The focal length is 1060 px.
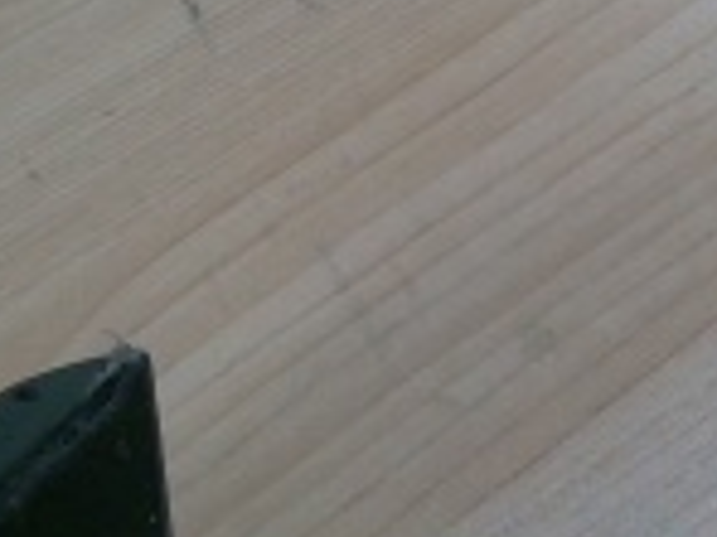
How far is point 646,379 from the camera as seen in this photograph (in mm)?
142

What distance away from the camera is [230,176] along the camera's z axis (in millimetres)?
197

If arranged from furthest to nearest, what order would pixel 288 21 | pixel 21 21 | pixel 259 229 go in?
pixel 21 21 → pixel 288 21 → pixel 259 229

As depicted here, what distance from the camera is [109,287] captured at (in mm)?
194

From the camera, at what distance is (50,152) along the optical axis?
0.726 feet

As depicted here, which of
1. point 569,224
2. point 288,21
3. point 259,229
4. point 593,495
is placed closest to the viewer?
point 593,495

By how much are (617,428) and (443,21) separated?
0.091 metres

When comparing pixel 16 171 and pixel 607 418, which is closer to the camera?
pixel 607 418

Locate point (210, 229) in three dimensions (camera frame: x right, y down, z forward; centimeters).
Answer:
(-2.5, -0.7, 19.3)

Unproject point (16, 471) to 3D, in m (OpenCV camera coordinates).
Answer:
(-0.024, 0.015, 0.079)

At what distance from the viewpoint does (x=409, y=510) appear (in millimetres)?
147

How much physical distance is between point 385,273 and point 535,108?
3.8 cm

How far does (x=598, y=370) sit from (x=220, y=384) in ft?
0.202

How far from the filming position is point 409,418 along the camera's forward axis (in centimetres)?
15.5

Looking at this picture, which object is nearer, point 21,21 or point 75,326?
point 75,326

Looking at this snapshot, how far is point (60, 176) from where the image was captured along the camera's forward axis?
216mm

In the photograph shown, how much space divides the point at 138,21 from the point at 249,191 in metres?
0.062

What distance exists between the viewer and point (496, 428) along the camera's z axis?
148 mm

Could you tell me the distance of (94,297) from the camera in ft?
0.638

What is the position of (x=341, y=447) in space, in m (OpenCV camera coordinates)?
(-0.002, 0.027, 0.157)

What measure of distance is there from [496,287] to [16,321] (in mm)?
90

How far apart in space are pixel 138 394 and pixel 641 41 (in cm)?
11.7

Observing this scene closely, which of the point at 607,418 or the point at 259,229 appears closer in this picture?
the point at 607,418
